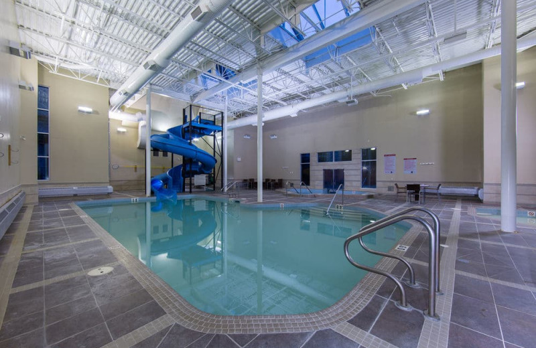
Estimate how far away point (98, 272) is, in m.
2.43
